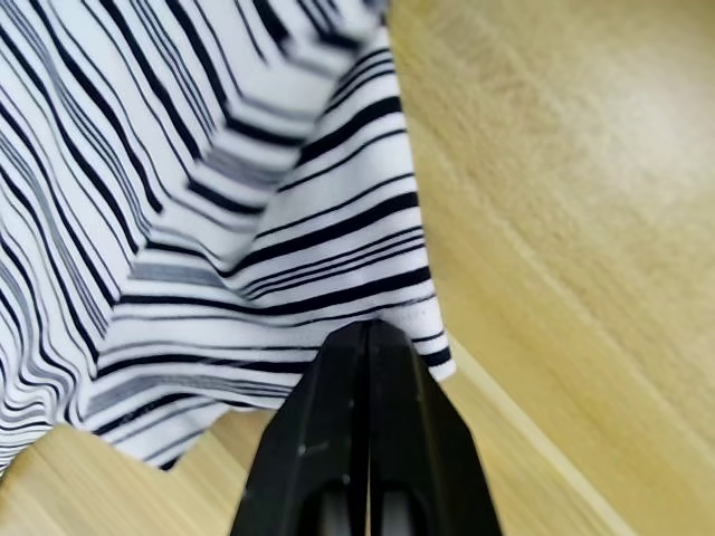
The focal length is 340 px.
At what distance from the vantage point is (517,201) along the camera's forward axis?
0.081m

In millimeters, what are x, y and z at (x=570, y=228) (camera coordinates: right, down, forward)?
(50, -15, 81)

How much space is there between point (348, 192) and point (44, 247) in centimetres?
11.4

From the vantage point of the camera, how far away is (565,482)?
0.349 ft

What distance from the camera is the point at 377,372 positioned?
7.1 centimetres

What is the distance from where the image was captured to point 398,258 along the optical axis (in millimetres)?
89

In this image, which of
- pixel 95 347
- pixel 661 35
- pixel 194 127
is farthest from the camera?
pixel 95 347

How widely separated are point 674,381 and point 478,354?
0.161 feet

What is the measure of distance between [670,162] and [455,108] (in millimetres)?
47

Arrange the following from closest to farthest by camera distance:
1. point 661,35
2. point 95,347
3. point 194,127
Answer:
1. point 661,35
2. point 194,127
3. point 95,347

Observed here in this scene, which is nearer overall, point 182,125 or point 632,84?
point 632,84

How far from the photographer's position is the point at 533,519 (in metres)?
0.113

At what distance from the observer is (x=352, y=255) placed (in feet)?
0.297

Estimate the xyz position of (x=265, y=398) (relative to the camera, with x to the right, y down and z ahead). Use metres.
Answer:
(-0.030, 0.033, 0.105)

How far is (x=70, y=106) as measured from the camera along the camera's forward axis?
9.9 centimetres

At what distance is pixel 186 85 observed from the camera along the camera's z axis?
0.286 ft

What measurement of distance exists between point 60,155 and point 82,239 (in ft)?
0.087

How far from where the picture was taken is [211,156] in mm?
91

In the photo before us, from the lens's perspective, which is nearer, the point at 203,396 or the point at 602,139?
the point at 602,139

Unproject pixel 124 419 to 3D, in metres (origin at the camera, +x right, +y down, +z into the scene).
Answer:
(-0.087, 0.047, 0.123)

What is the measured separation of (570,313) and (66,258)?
161mm

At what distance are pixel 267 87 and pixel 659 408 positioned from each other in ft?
0.429
